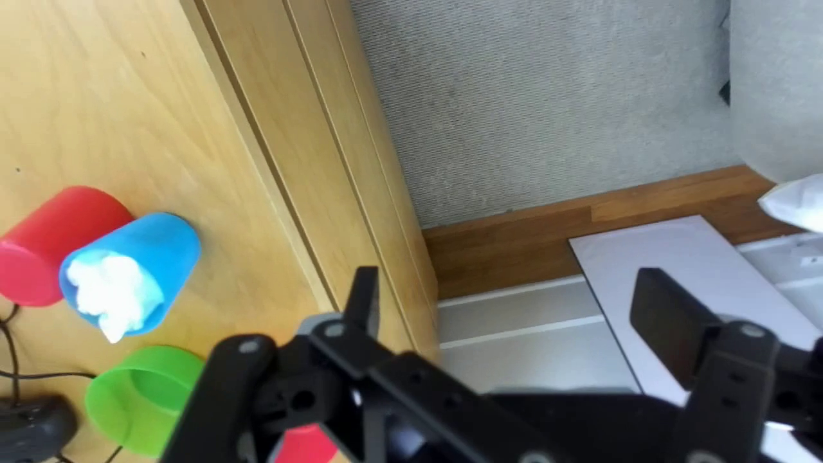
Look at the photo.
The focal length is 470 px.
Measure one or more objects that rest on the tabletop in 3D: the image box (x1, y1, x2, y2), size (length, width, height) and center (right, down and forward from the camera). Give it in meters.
blue plastic cup: [59, 213, 201, 336]; [0.075, 0.054, 0.079]; [-0.207, 0.018, 0.381] m

